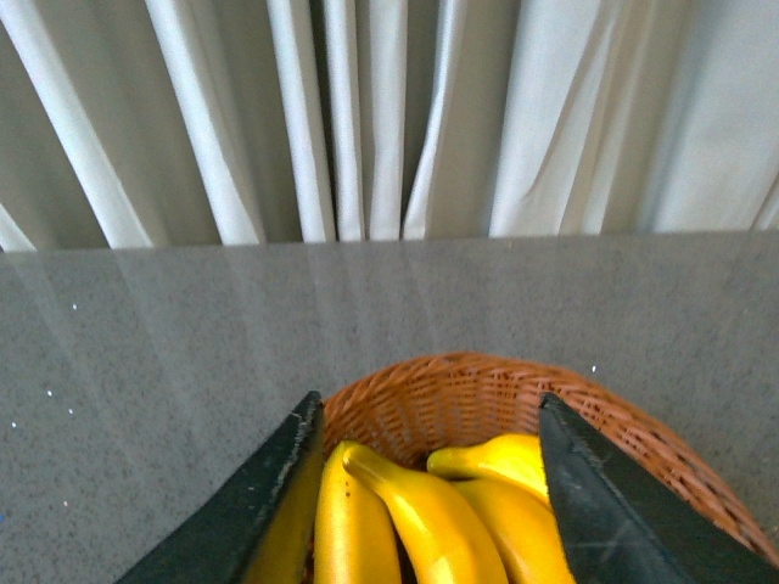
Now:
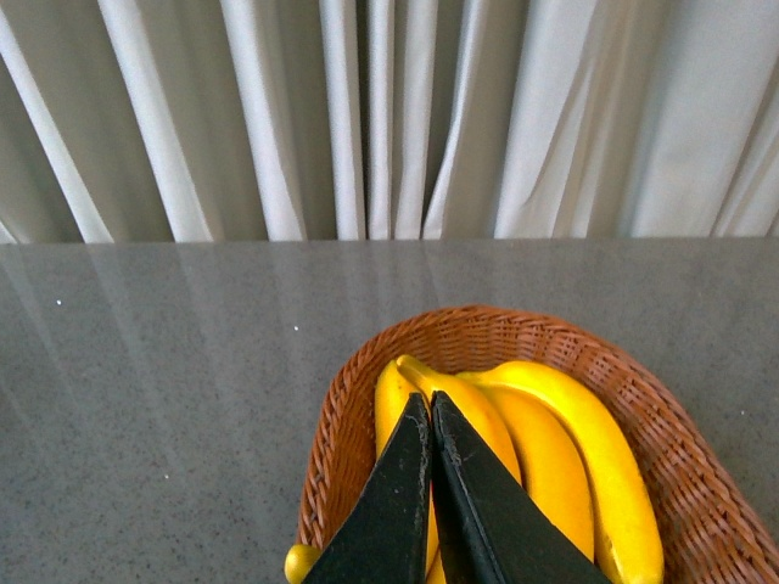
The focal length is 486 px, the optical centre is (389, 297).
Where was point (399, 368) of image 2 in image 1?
[346, 465]
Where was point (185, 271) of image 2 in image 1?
[114, 289]
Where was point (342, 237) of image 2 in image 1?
[307, 239]
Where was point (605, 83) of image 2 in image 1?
[629, 41]
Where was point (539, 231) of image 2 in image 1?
[544, 226]
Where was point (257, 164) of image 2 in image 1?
[196, 155]
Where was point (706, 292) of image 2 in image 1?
[753, 307]
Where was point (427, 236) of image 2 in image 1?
[408, 236]
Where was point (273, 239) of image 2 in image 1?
[224, 241]
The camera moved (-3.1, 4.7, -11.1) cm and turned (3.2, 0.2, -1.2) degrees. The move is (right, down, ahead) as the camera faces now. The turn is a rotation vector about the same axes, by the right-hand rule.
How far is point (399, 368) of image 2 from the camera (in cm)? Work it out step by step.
Match in image 1: (346, 465)
Lens distortion: small
Without the rotation = (346, 465) rotated by (-3.2, -0.2, 1.2) degrees = (339, 495)
Shift in y = 495 - 368 = 127 px
Pixels from centre = 495 - 297 = 198 px
Depth = (focal length * move down - pixels from centre * move ahead) / shift = (486 * 4.7 - 198 * (-11.1)) / 127 = (2284.2 - (-2197.8)) / 127 = 4482 / 127 = 35.3 cm
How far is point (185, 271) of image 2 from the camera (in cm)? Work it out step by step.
Match in image 1: (114, 289)
Lens distortion: small
Without the rotation = (114, 289) rotated by (-3.2, -0.2, 1.2) degrees = (112, 310)
Shift in x = 112 - 185 = -73 px
Pixels from centre = 112 - 389 = -277 px
Depth = (focal length * move right - pixels from centre * move ahead) / shift = (486 * (-3.1) - (-277) * (-11.1)) / (-73) = (-1506.6 - 3074.7) / (-73) = -4581.3 / (-73) = 62.8 cm
